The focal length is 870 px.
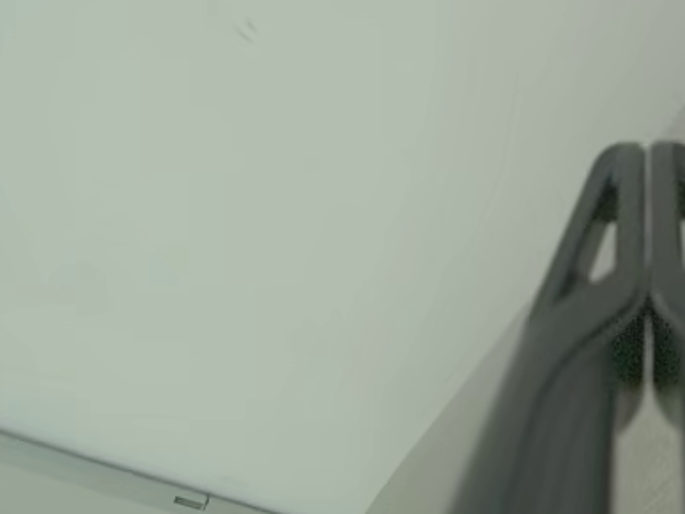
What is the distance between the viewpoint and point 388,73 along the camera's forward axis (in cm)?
57.1

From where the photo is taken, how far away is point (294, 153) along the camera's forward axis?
0.64m

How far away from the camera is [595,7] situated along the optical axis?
19.46 inches

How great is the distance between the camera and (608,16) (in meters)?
0.50

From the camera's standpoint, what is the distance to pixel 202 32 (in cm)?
58.3
